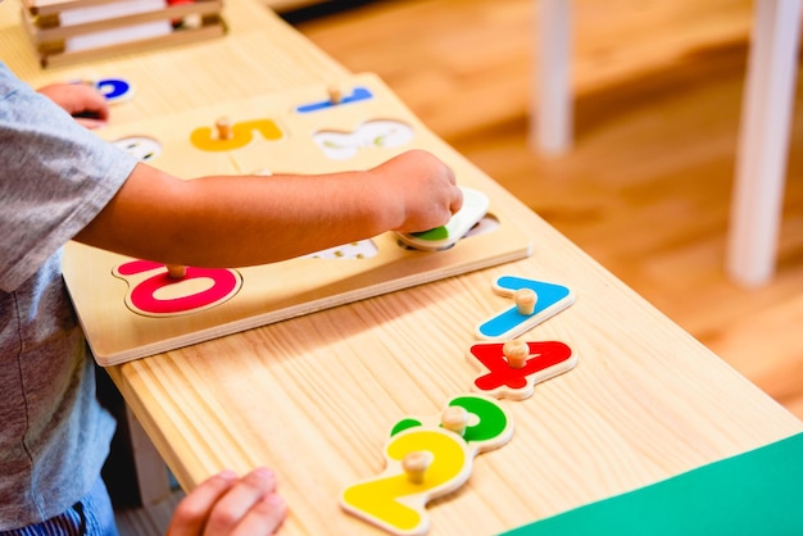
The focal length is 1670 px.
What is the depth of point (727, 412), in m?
0.939
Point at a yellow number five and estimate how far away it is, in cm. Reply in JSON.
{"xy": [236, 137], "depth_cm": 121.4}
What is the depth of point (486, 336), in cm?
100.8
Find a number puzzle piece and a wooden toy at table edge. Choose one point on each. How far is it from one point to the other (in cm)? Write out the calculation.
Number puzzle piece: pixel (175, 290), depth ≈ 105.2 cm
Wooden toy at table edge: pixel (290, 281), depth ≈ 105.5 cm
Offset in the image plane ≈ 7.3 cm
Depth offset = 105.5 - 105.2 = 0.3 cm
Straight-line distance = sqrt(offset in the image plane^2 + depth offset^2) = sqrt(7.3^2 + 0.3^2) = 7.3 cm
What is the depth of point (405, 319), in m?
1.031
